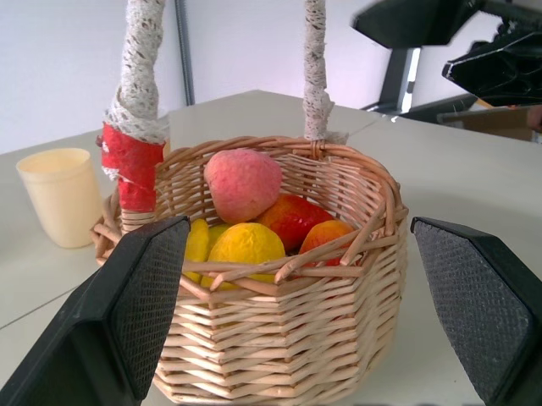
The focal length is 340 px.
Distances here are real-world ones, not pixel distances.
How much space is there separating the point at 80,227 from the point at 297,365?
0.882 feet

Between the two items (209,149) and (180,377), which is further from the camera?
(209,149)

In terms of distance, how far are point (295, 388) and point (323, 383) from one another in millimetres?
17

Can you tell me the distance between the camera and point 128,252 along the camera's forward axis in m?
0.072

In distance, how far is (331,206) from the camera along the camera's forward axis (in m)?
0.300

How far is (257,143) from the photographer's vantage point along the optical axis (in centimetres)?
30.8

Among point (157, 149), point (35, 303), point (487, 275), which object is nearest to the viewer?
point (487, 275)

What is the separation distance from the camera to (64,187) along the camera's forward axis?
0.319 meters

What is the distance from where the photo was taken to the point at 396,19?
188mm

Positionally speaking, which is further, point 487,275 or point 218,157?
point 218,157

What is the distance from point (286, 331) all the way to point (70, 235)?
0.269m

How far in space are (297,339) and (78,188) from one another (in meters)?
0.274

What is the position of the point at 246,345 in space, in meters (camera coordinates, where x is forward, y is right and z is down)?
(0.163, -0.012, 0.070)

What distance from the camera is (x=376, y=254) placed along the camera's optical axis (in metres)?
0.162

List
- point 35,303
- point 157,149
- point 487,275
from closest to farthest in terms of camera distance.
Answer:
point 487,275
point 157,149
point 35,303

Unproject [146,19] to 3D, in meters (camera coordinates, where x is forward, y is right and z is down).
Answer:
(0.126, -0.048, -0.071)

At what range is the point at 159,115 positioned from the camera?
141mm

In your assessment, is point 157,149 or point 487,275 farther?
point 157,149

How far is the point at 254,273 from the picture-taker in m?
0.147

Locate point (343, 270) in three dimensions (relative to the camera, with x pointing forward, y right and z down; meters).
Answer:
(0.151, 0.033, 0.030)

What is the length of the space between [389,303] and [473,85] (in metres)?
0.119

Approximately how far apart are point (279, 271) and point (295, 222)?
14.4 cm

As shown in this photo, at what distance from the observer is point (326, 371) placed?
0.179m
